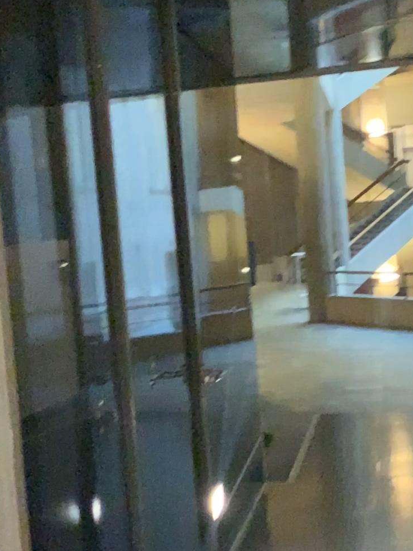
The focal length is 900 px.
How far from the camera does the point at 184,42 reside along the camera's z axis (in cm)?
312

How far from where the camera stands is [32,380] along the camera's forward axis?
2.39m

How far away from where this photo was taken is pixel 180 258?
123 inches

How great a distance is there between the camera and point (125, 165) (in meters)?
3.02

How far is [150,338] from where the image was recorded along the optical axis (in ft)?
10.3

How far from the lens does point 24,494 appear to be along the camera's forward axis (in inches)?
76.7

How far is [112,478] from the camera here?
2.72 meters
